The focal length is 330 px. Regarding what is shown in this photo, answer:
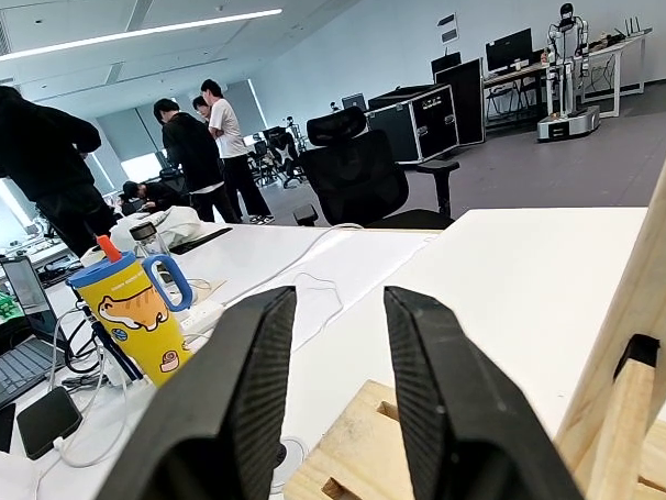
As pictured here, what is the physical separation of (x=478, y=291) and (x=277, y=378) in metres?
0.45

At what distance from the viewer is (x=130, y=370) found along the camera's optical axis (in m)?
0.50

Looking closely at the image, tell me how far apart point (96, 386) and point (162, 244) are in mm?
505

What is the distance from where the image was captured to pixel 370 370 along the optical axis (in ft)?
1.29

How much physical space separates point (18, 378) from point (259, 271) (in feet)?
1.81

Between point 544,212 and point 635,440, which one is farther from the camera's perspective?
point 544,212

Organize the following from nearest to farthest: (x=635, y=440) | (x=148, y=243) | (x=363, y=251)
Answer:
(x=635, y=440), (x=363, y=251), (x=148, y=243)

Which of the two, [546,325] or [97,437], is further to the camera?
[97,437]

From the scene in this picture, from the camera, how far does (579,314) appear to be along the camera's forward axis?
1.204 feet

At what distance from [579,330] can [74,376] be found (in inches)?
32.64

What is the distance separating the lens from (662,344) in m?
0.11

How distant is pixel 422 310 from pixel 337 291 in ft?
1.75

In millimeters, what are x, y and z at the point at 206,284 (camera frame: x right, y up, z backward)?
(-334, -91, -872)

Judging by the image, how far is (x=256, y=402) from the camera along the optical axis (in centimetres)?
6.3

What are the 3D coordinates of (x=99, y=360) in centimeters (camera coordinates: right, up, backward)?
(-46.4, -22.1, -65.2)

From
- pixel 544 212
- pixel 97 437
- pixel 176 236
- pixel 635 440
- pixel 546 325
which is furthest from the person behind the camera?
pixel 176 236

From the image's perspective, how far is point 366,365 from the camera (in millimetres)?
405

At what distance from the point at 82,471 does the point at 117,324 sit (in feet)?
0.60

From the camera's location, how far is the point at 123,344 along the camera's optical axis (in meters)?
0.47

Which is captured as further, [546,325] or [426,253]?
[426,253]

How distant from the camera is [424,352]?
0.06m

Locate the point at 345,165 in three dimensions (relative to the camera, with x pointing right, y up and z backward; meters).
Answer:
(0.065, 0.430, -1.734)

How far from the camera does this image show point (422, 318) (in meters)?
0.07
